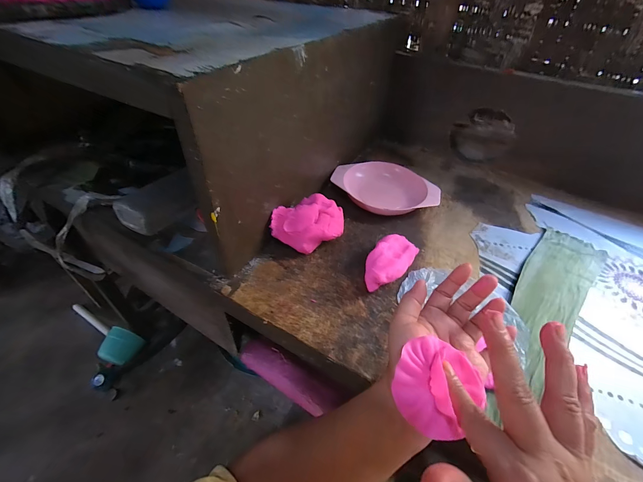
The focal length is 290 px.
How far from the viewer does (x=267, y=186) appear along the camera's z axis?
1.217 ft

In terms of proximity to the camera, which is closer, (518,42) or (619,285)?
(619,285)

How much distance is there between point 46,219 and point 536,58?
1129 millimetres

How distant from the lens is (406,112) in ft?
2.20

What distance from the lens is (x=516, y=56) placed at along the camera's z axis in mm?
648

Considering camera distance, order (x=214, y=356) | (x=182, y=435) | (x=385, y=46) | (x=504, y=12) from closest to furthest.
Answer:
(x=385, y=46) → (x=504, y=12) → (x=182, y=435) → (x=214, y=356)

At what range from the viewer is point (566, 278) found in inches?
16.15

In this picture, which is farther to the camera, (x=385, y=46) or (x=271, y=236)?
(x=385, y=46)

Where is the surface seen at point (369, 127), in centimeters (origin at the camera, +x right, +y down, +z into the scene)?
(10.3, -24.6, 62.4)

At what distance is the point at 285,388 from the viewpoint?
57.3 centimetres

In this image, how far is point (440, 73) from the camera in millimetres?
608

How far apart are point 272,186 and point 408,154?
0.41 metres

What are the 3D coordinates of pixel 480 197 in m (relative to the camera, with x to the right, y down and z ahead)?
(0.305, -0.084, 0.553)

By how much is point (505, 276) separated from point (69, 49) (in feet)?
1.84

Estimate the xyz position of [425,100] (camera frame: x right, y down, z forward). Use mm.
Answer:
(233, -314, 646)

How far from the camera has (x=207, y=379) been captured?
3.288 feet

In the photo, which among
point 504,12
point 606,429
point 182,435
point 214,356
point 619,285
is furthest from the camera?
point 214,356

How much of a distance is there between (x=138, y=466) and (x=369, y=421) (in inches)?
36.80

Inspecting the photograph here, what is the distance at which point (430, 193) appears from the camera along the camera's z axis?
0.50m

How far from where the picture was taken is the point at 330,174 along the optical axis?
0.53 metres

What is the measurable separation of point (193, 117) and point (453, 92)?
584 mm

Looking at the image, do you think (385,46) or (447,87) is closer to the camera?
(385,46)

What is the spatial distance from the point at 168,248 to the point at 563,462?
457 mm
